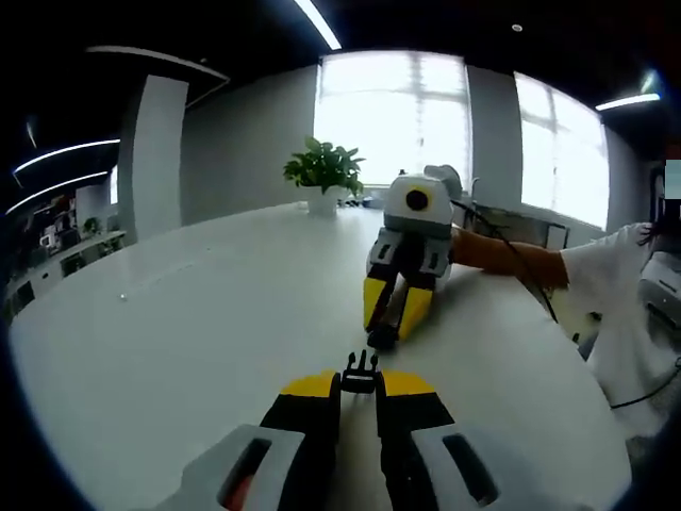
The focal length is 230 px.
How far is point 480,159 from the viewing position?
191.7 centimetres

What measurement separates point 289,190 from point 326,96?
1.258 meters

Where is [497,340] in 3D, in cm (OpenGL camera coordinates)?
(13.6, -6.6, -16.9)

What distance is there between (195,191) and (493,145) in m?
4.120

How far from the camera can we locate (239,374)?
139 millimetres

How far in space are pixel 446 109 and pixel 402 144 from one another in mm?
709

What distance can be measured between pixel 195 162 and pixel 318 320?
3.830m

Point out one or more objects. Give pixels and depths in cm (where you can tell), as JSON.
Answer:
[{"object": "white table", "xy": [160, 341]}, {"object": "potted plant", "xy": [324, 176], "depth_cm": 92.9}]

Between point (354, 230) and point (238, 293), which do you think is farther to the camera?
point (354, 230)

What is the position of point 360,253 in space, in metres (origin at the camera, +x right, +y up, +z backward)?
(0.019, 0.027, -0.421)

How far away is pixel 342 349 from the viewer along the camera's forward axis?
17.3 cm

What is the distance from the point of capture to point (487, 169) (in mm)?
1930

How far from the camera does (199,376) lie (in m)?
0.128

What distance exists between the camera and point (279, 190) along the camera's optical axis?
2538 mm

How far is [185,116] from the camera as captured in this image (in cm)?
241.0

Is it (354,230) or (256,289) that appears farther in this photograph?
(354,230)

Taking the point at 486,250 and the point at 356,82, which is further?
the point at 356,82

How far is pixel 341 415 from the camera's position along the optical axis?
11.4 cm
